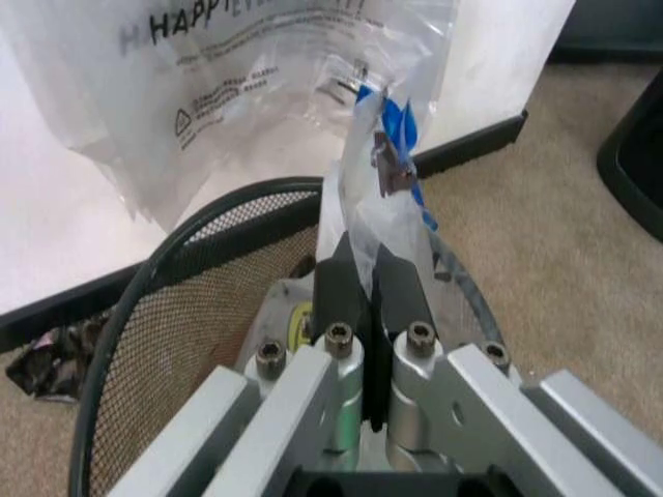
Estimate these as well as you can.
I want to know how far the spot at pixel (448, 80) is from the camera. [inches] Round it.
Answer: 19 inches
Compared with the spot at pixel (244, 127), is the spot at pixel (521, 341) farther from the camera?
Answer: Yes
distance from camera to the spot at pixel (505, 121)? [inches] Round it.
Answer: 25 inches
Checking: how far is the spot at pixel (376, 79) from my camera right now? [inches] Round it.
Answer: 12 inches
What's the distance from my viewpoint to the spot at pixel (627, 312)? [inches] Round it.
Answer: 21 inches
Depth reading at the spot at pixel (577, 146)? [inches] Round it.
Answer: 28 inches
